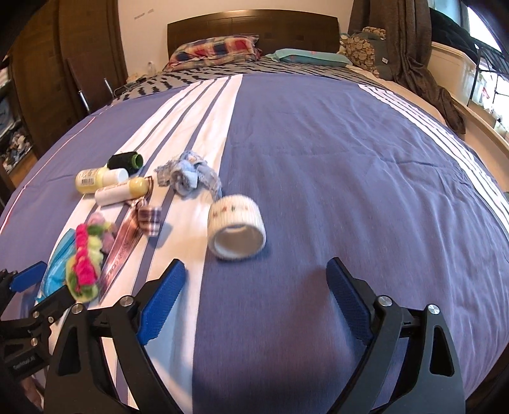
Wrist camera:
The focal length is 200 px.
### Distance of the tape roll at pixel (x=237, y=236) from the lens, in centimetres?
Somewhere near 12.3 centimetres.

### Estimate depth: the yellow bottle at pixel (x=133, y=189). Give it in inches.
It's roughly 6.6 inches from the lens.

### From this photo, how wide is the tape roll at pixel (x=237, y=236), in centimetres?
Looks like 3.2 centimetres.

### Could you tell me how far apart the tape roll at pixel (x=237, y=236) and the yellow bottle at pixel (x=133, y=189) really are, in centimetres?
My estimate is 12.5 centimetres.

